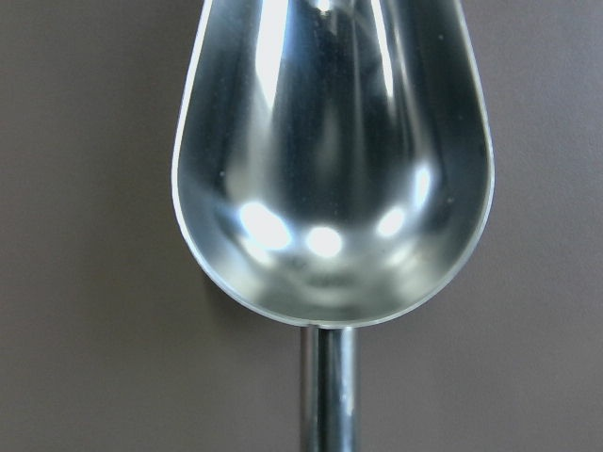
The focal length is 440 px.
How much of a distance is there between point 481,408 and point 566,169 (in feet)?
0.333

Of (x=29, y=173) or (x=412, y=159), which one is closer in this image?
(x=412, y=159)

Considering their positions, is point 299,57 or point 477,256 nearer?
point 299,57

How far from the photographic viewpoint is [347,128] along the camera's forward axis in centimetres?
14.6

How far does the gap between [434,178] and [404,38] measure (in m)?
0.047

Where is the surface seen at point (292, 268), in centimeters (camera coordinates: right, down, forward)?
(-0.3, 1.4, 14.0)

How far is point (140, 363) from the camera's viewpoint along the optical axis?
18.5cm

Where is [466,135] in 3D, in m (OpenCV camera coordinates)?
(0.052, -0.028, 0.139)

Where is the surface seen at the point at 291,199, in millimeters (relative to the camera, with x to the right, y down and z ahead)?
(-4, -9, 146)

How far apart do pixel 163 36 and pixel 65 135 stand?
57 mm

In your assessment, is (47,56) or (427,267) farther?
(47,56)

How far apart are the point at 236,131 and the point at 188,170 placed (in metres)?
0.021

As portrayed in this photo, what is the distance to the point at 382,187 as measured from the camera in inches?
5.69

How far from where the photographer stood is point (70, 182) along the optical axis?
180 millimetres

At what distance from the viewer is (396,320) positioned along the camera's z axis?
6.99 inches

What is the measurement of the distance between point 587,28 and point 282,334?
168mm

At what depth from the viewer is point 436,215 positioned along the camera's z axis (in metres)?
0.139

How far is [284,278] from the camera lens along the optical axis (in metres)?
0.137

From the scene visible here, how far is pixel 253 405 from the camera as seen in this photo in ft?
0.603

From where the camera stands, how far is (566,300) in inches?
6.83

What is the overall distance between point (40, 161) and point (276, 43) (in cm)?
11.1
